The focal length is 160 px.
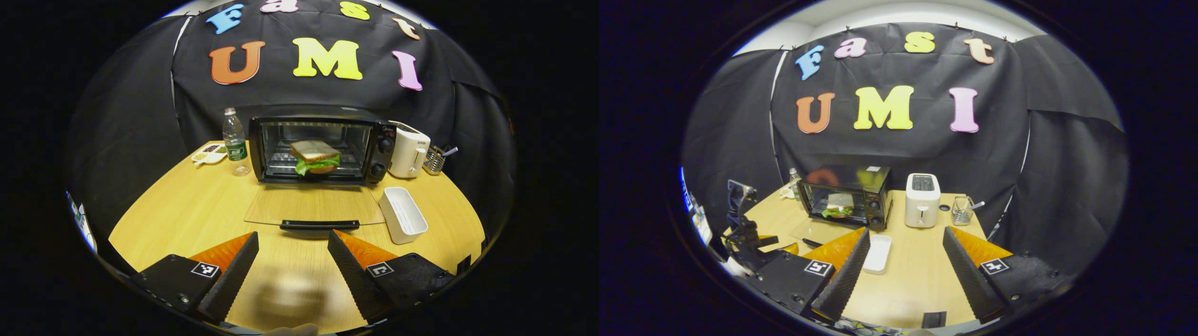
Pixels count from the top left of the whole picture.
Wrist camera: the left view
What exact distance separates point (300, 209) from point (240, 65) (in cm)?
76.6

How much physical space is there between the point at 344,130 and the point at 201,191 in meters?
0.498

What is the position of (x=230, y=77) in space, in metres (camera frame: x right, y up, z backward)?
(-0.335, 0.514, -0.565)

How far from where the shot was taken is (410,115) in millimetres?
625

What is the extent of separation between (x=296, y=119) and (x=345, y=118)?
10.1 cm

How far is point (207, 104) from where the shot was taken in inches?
24.46

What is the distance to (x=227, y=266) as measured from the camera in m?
0.074

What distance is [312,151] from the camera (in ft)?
1.187

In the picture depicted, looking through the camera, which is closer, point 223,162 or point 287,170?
point 287,170

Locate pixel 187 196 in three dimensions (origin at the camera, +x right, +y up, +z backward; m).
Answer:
(-0.301, -0.087, -0.320)

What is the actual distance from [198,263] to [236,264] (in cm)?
2.8

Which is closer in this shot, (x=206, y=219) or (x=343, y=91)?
(x=206, y=219)

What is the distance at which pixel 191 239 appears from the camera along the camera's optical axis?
21.3cm

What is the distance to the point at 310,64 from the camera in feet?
1.845

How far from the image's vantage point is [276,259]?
0.207 meters

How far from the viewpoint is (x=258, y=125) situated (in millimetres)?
295
